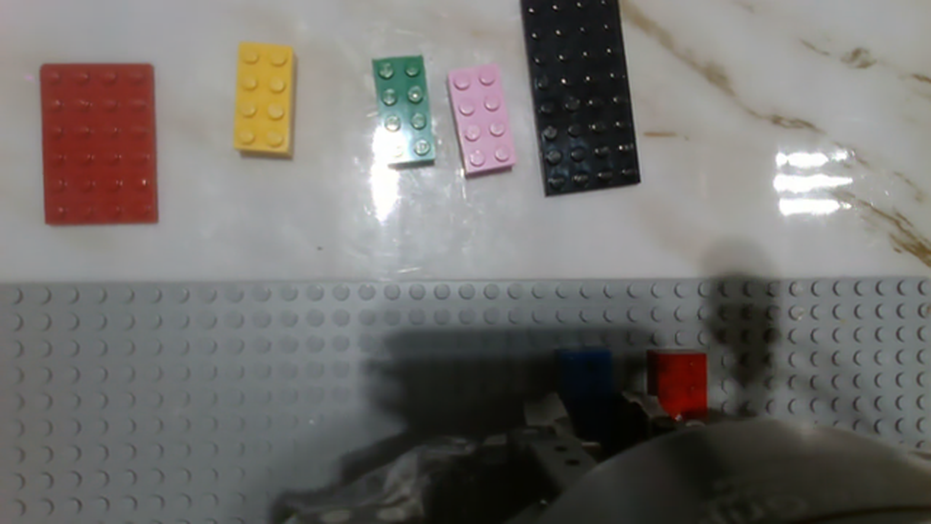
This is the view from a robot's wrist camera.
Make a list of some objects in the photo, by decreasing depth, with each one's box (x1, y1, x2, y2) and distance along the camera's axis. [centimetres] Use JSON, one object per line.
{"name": "black lego plate", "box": [521, 0, 640, 196], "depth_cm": 21.5}
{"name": "red lego brick", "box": [647, 351, 707, 419], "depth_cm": 21.1}
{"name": "pink lego brick", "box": [448, 64, 516, 176], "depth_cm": 20.7}
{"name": "green lego brick", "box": [372, 55, 435, 166], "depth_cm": 20.5}
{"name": "gray lego baseplate", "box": [0, 275, 931, 523], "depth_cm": 20.1}
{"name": "red lego brick", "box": [41, 64, 159, 226], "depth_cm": 19.8}
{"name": "yellow lego brick", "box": [234, 42, 295, 157], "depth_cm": 19.8}

